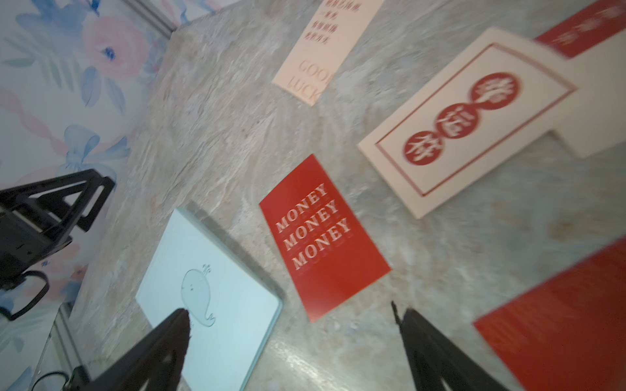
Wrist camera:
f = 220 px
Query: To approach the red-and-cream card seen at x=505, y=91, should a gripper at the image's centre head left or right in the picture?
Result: right
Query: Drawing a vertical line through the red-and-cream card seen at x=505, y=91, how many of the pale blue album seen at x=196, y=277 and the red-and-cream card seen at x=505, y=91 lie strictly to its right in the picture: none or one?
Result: none
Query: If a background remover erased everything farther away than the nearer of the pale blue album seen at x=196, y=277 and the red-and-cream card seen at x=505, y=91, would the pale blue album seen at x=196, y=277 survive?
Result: no
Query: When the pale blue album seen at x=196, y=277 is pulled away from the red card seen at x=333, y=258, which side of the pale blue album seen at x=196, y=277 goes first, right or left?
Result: left
